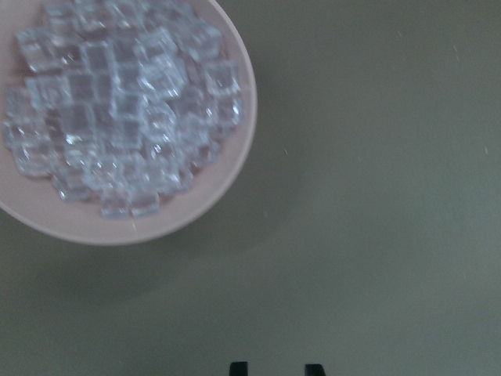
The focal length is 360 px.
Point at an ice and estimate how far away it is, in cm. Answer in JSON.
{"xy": [221, 74], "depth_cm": 26.9}
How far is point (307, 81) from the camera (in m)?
0.35
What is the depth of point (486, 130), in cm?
39.3
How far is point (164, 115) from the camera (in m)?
0.28
